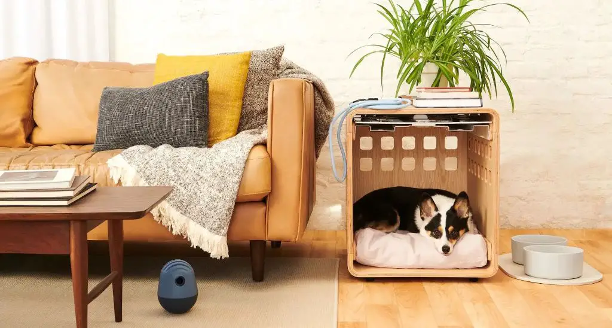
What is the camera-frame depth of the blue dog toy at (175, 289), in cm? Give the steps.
Edges: (177, 259), (177, 314)
Physical span across the line of sight ≈ 15.7 cm
Apparent span = 314 - 259 = 55 px
Focal length ≈ 610 px
Distance = focal length · physical span / apparent span = 610 · 15.7 / 55 = 174.1 cm
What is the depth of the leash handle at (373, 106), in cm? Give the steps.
Edges: (406, 98), (335, 179)
Physical span across the line of sight ≈ 36.5 cm
Apparent span = √((406 - 335)² + (179 - 98)²) = 108 px
Distance = focal length · physical span / apparent span = 610 · 36.5 / 108 = 206.2 cm
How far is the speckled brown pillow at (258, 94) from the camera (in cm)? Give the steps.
Edges: (267, 48), (247, 130)
Physical span across the line of sight ≈ 33.8 cm
Apparent span = √((267 - 247)² + (130 - 48)²) = 84 px
Distance = focal length · physical span / apparent span = 610 · 33.8 / 84 = 245.5 cm
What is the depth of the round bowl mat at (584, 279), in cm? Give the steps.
Edges: (498, 265), (602, 278)
Physical span across the line of sight ≈ 36.7 cm
Apparent span = √((602 - 498)² + (278 - 265)²) = 105 px
Distance = focal length · physical span / apparent span = 610 · 36.7 / 105 = 213.2 cm
